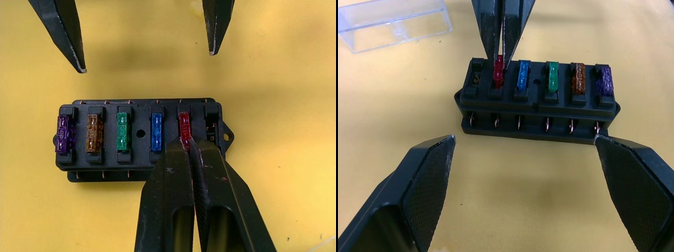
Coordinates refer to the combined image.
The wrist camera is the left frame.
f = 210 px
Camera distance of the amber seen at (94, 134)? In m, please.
Its depth is about 0.101m.
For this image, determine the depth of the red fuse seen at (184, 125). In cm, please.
It's 10.9cm away.
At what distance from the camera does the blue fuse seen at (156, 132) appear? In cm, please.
Roughly 10.7cm from the viewpoint.
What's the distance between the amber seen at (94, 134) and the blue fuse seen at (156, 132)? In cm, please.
Straight line: 3.1cm.
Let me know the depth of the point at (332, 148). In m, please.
Roughly 0.136m.
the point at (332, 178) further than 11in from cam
No
